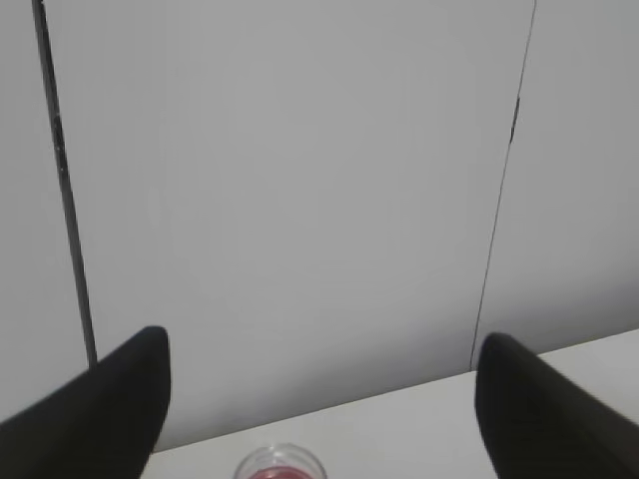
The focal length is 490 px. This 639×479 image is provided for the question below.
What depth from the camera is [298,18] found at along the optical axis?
336 mm

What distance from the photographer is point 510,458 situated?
92 millimetres

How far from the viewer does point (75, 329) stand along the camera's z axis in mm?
362

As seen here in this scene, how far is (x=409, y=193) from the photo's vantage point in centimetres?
43.7

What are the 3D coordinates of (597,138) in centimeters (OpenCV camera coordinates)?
(28.2, -8.6, 50.2)

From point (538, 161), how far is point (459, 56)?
0.150 metres

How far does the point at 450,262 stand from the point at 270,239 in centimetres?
19.8

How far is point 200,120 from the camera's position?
0.337 metres

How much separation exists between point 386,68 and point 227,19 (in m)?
0.127

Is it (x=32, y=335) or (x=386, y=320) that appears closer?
(x=32, y=335)

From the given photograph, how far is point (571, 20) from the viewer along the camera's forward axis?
1.415ft

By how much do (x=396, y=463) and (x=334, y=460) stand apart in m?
0.051

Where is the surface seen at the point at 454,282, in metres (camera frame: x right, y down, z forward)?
(0.139, 0.062, 0.508)

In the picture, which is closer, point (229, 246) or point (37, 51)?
point (37, 51)

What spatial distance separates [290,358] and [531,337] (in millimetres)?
316

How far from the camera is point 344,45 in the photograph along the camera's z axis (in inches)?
14.08

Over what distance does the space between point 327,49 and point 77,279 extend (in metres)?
0.241

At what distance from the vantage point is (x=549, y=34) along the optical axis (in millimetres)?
427

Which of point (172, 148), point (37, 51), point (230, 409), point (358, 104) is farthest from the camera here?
point (230, 409)

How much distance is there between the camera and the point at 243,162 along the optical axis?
1.189 feet

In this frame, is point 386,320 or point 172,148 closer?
point 172,148

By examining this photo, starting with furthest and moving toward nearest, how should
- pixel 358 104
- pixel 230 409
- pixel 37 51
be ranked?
pixel 230 409
pixel 358 104
pixel 37 51

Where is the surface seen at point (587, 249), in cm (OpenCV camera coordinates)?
(30.9, 3.1, 57.2)
